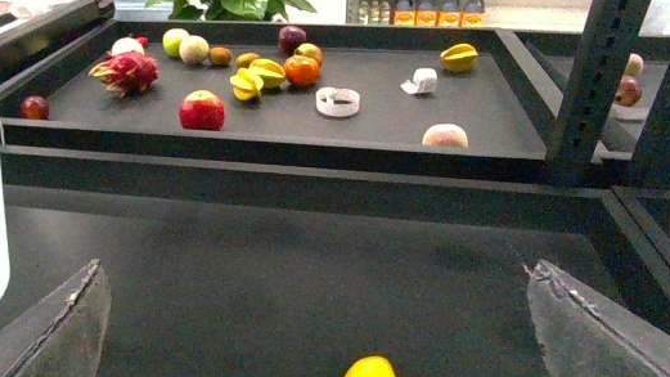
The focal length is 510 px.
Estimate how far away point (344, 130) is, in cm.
110.2
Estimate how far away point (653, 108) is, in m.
0.775
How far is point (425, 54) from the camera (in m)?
1.479
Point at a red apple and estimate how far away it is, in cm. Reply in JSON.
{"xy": [201, 110], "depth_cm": 106.2}
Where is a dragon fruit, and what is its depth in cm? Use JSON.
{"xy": [131, 71], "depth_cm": 124.7}
